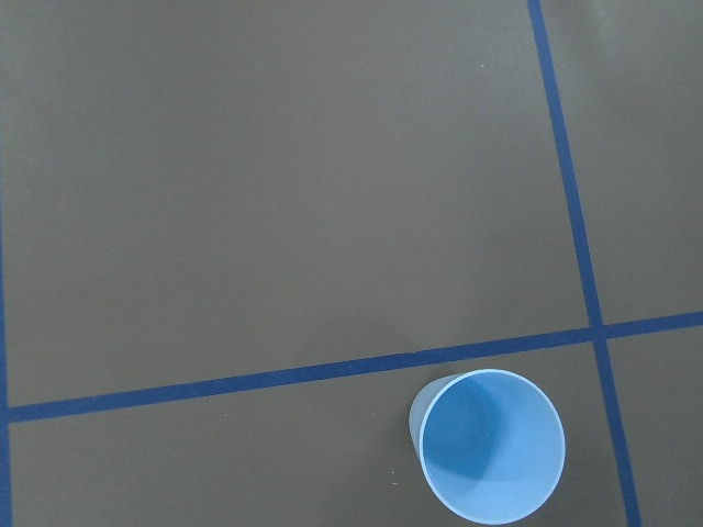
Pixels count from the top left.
What distance separates the spot at pixel (208, 315) from the camera?
[a] 347 mm
[b] 522 mm
[c] 153 mm
[d] 230 mm
a
From where this photo was taken, how far away is the spot at pixel (420, 175)?
[a] 52 mm
[b] 371 mm
[c] 193 mm
[d] 100 mm
b
Camera distance of the spot at pixel (252, 351)?
[a] 345 mm
[b] 539 mm
a
Compute the depth of the spot at pixel (321, 426) in camera coordinates.
[a] 342 mm
[b] 577 mm
a
